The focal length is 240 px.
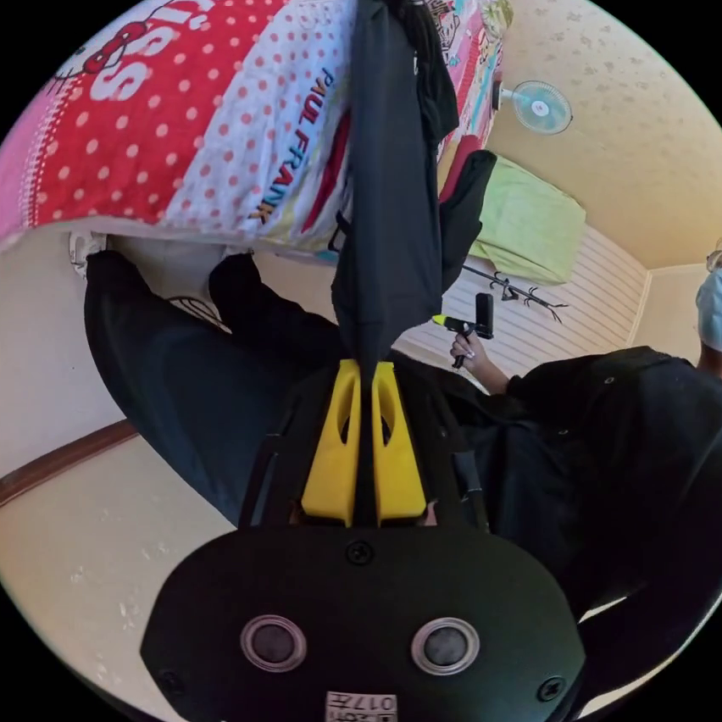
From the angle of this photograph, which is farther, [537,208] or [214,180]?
[537,208]

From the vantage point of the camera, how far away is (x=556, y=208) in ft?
4.211

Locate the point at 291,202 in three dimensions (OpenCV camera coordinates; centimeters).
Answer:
(-6.4, -14.5, 18.7)

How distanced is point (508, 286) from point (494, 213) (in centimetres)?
63.0

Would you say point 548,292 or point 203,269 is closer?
point 203,269

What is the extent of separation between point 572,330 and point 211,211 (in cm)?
256.7

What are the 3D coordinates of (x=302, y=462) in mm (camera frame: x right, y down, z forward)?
(-19, 33, 72)

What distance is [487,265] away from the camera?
1.803 metres

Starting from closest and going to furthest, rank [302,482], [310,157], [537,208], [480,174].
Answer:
[302,482], [310,157], [480,174], [537,208]

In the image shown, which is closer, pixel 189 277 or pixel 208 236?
pixel 208 236

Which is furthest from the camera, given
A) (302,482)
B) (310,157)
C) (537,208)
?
(537,208)

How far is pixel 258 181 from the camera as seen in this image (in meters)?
0.147

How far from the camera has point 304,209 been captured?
204mm

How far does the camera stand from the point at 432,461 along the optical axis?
72mm

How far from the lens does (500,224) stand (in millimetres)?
1450

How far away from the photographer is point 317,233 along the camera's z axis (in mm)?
244

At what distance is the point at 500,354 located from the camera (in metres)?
1.981

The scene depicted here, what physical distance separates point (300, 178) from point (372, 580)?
25.4 centimetres

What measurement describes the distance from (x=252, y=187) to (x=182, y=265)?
620 millimetres

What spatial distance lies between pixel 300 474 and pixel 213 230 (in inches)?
8.30

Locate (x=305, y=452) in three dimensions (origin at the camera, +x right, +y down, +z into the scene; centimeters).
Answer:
(-1.9, 3.0, 7.5)

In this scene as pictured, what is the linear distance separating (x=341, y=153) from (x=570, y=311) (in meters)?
2.412

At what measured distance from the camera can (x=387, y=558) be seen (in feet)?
0.143
